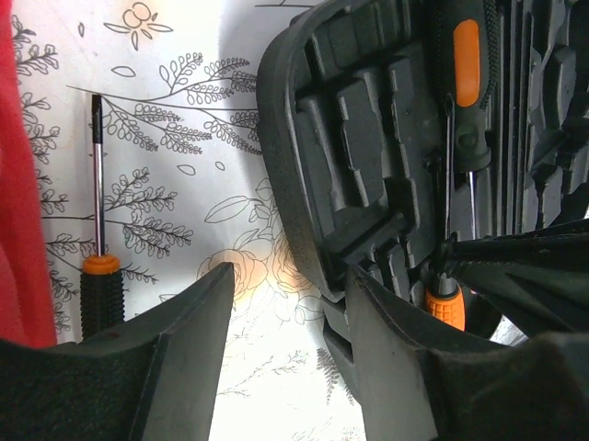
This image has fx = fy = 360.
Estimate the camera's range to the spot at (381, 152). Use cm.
About 15.5 cm.
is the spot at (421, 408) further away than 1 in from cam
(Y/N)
Y.
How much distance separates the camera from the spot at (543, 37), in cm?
Its depth is about 21.1 cm.
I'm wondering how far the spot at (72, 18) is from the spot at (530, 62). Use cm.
That's roughly 21.1 cm.
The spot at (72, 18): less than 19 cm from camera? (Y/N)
Y.
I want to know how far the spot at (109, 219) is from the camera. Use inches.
Close to 4.7 in.
